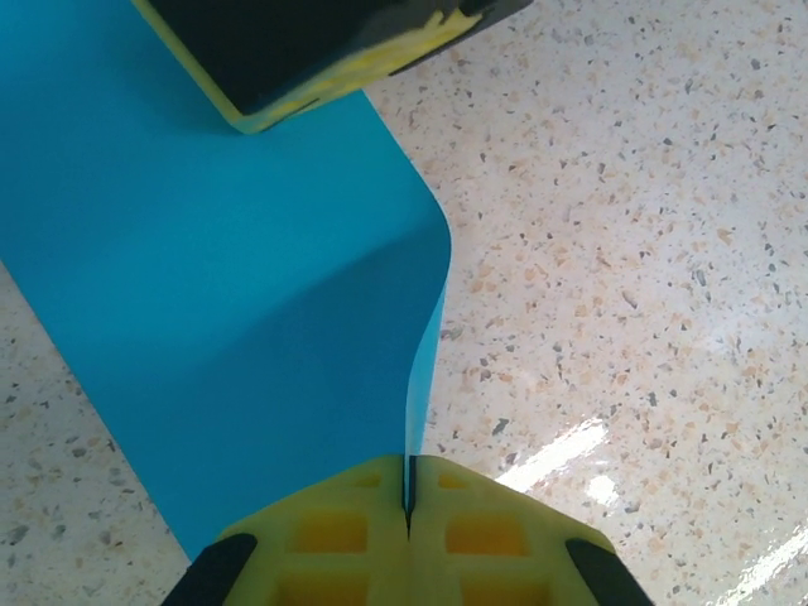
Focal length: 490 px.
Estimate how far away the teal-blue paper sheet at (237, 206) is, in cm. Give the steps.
Real size: about 9.6 cm
Edges: (45, 328), (377, 119)
Apparent size = sqrt((377 - 45)^2 + (328 - 119)^2) = 392 px
Depth = focal length * real size / apparent size = 490 * 9.6 / 392 = 12.0 cm
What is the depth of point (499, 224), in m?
0.139
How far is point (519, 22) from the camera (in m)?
0.146
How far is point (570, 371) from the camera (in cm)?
14.0
